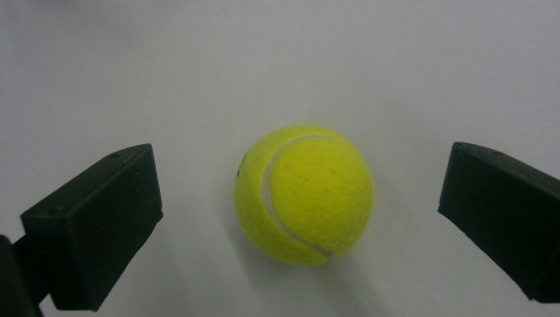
what is distance of the ball at <304, 194> to the camera Answer: 11.0 centimetres
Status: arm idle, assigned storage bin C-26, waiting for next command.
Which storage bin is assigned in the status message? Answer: The assigned storage bin is C-26.
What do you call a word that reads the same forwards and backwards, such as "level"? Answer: A word that reads the same in both directions is called a palindrome.
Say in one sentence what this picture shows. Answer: A yellow-green tennis ball sits on a plain pale surface between the two dark jaws of a gripper.
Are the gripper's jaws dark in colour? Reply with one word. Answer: Yes
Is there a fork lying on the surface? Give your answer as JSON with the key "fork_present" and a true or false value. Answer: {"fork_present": false}
